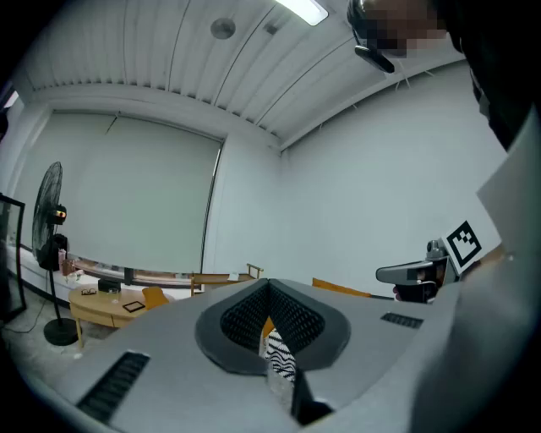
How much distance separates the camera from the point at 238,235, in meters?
1.557m
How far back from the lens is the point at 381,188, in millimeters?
945mm
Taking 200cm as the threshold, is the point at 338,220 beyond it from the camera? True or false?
false
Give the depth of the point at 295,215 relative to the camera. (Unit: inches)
68.9in
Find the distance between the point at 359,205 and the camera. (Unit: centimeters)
110.2cm
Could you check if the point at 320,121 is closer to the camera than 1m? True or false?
false
